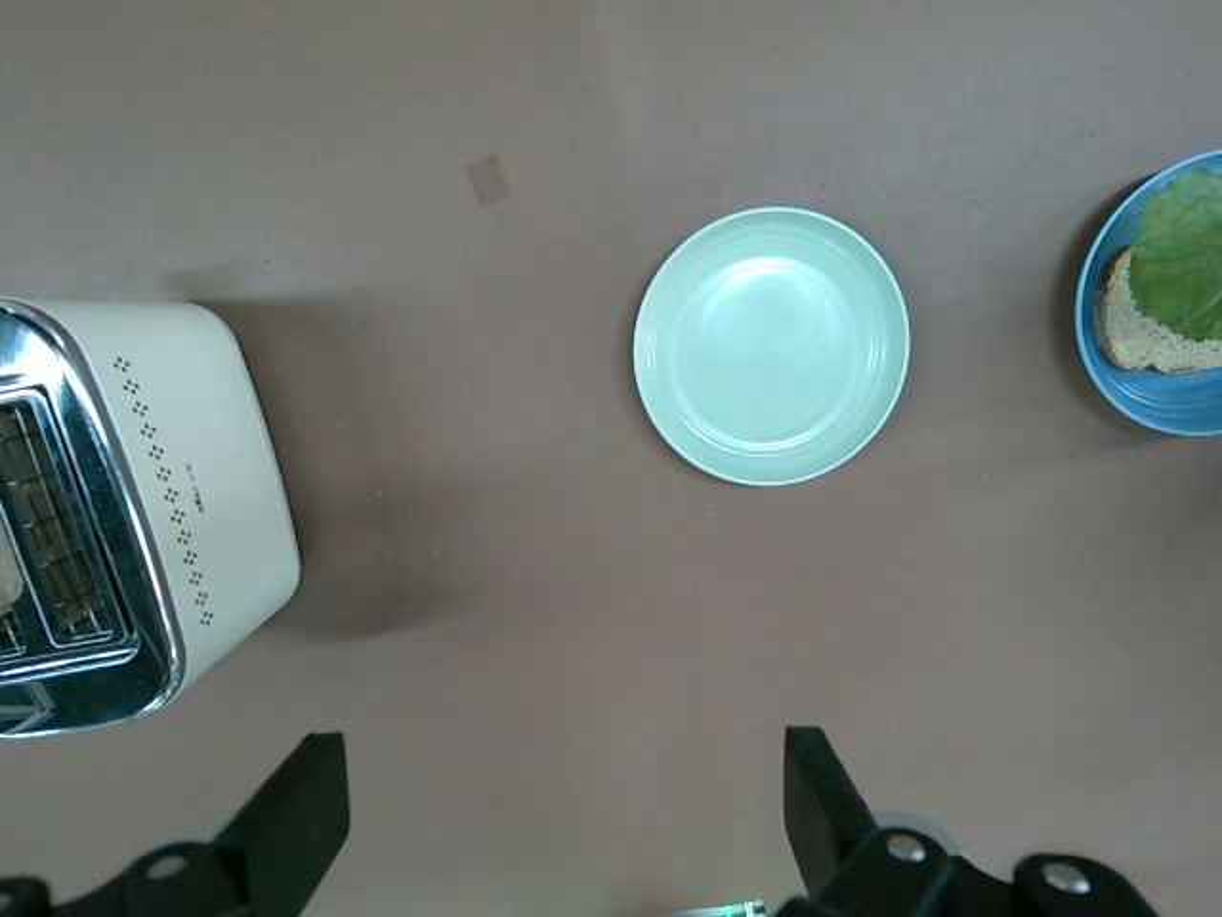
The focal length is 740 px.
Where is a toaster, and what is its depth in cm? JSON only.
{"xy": [149, 545], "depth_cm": 41.2}
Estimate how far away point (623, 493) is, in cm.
58.0
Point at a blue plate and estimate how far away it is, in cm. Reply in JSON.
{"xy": [1173, 402], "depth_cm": 54.4}
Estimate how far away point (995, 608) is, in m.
0.59
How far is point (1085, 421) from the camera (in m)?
0.56
